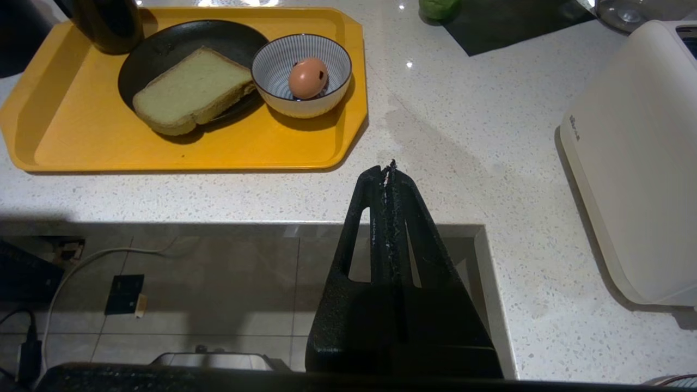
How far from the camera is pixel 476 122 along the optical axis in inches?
16.99

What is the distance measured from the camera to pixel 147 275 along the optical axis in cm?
122.0

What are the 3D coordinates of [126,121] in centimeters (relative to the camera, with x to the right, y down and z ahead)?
(-27.8, -9.4, 43.3)

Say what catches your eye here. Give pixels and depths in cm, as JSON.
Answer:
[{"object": "bread", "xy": [190, 89], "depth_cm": 42.6}, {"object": "white toaster", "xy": [637, 158], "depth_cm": 31.0}, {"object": "spotted egg", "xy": [307, 77], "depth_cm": 41.3}]

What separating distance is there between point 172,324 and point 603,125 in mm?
1241

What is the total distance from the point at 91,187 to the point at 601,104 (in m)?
0.55

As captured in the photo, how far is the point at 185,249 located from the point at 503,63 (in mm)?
1188

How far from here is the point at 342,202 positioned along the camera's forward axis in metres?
0.37

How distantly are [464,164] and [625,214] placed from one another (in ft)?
0.51

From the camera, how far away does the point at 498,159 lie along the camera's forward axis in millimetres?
404

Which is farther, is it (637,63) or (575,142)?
(575,142)

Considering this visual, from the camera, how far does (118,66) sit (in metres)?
0.48

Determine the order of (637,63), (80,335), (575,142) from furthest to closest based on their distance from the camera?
(80,335) → (575,142) → (637,63)

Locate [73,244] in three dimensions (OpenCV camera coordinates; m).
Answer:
(-0.981, 0.166, 1.235)

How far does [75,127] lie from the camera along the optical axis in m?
0.43

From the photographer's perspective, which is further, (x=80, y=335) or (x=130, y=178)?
(x=80, y=335)

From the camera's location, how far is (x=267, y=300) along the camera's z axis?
1.18 m

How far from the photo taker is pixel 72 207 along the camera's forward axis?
1.236ft
